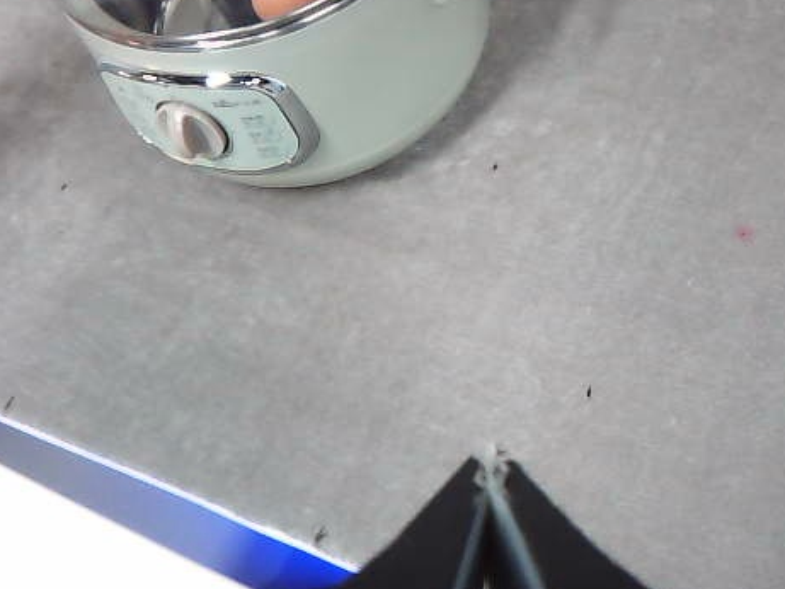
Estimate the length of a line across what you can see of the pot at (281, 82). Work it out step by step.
True span ~ 22.1 cm
Edges: (89, 54), (481, 54)
Span in the image = 481 - 89 = 392 px
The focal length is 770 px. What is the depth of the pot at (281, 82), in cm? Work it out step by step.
Distance from the camera = focal length * true span / span in the image = 770 * 22.1 / 392 = 43.4 cm
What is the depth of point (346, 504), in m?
0.407
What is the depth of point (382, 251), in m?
0.471
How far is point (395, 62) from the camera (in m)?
0.423
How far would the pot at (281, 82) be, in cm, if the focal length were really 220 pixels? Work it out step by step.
Distance from the camera = focal length * true span / span in the image = 220 * 22.1 / 392 = 12.4 cm
